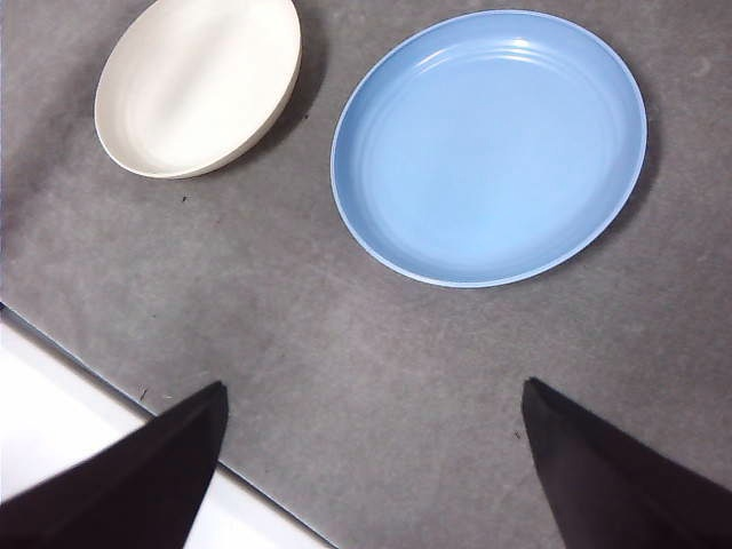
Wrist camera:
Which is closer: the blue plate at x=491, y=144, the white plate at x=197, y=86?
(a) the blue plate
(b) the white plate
a
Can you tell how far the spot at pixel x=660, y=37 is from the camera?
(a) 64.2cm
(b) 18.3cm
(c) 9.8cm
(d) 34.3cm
d
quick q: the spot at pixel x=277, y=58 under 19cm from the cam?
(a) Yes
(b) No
b
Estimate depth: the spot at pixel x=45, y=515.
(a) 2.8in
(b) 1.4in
a
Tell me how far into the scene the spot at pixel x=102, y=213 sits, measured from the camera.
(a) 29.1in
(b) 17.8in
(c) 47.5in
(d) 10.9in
b
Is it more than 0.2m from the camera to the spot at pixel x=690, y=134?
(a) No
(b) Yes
b
